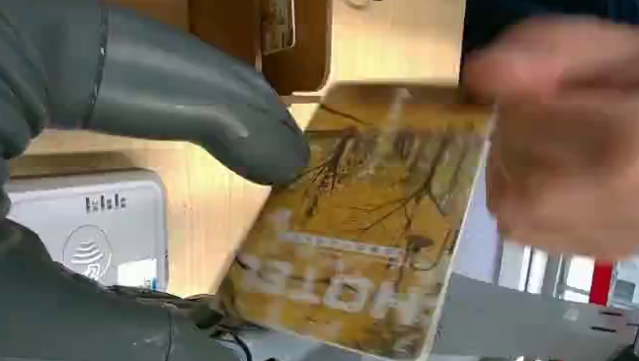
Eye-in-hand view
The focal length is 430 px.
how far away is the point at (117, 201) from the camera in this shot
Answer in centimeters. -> 23.6 centimeters
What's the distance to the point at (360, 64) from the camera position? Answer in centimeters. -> 42.6 centimeters
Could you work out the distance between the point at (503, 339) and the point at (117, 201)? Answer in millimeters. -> 1123 millimeters
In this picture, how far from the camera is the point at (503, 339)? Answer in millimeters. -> 1102 millimeters
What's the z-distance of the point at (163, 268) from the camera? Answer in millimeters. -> 264 millimeters
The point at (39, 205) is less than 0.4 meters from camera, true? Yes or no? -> Yes
